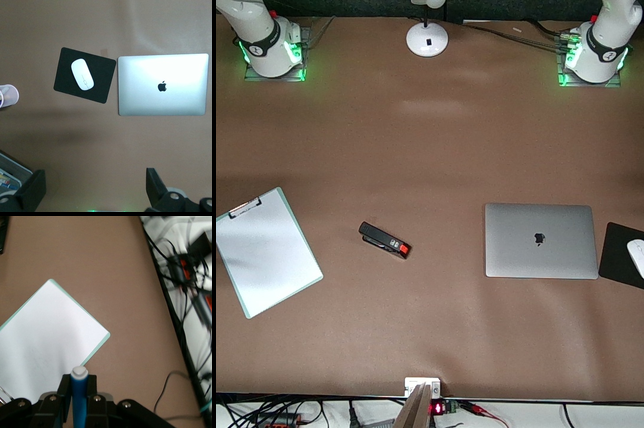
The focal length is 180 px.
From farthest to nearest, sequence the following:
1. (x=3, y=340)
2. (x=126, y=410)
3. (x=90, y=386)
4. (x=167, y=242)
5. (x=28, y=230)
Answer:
1. (x=167, y=242)
2. (x=28, y=230)
3. (x=3, y=340)
4. (x=90, y=386)
5. (x=126, y=410)

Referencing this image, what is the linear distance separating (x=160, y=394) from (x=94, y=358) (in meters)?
0.20

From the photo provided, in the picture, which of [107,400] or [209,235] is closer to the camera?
[107,400]

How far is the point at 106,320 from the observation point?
47.3cm

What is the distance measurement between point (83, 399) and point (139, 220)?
1.745ft

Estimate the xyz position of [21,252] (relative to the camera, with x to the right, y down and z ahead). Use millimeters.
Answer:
(-229, -189, 456)

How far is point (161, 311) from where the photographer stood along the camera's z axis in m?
0.50

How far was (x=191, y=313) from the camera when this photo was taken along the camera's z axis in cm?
50.9

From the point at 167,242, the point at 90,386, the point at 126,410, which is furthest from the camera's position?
the point at 167,242

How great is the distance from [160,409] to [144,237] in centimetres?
47.6

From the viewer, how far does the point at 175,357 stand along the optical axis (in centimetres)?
49.2

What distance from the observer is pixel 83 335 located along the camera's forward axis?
18.03 inches

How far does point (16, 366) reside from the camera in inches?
16.58

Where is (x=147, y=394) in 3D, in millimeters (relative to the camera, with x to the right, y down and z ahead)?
(107, 189, 469)

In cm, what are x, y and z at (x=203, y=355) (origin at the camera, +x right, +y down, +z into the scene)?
(26.6, 9.0, 50.1)

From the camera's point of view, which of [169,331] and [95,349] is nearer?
[95,349]

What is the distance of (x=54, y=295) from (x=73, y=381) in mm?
344

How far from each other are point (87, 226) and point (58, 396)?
49.6 cm

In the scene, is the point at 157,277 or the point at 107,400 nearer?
the point at 107,400

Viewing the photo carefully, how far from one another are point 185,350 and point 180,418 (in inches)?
7.06

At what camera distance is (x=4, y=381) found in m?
0.41

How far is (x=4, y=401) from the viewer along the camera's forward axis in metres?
0.40

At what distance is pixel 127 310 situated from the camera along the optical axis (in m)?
0.49
